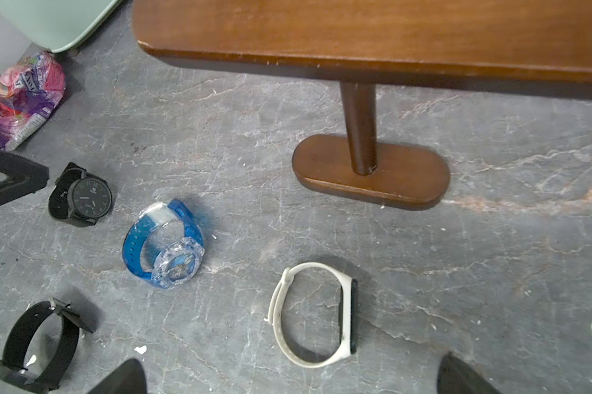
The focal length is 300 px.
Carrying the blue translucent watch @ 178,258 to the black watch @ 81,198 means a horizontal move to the left in the frame.
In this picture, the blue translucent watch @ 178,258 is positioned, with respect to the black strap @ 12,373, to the right.
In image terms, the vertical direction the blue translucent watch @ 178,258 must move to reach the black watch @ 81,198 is up.
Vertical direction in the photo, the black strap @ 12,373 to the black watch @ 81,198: up.
